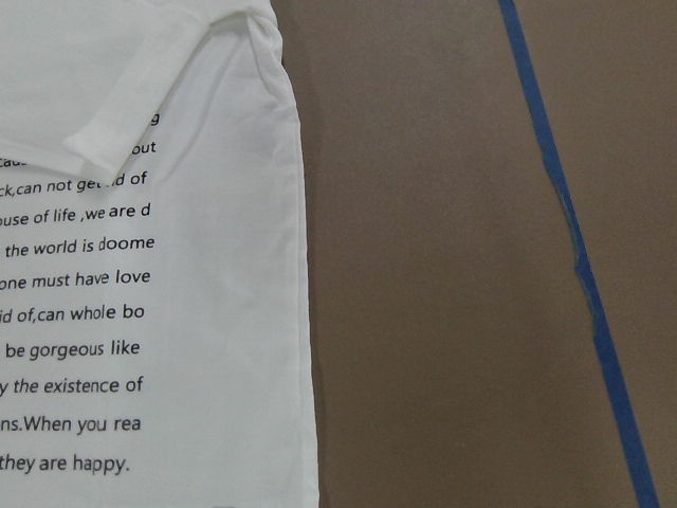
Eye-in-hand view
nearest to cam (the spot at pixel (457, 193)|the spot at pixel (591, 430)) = The spot at pixel (591, 430)
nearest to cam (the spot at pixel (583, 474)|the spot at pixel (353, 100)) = The spot at pixel (583, 474)
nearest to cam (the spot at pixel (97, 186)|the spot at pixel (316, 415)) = The spot at pixel (316, 415)
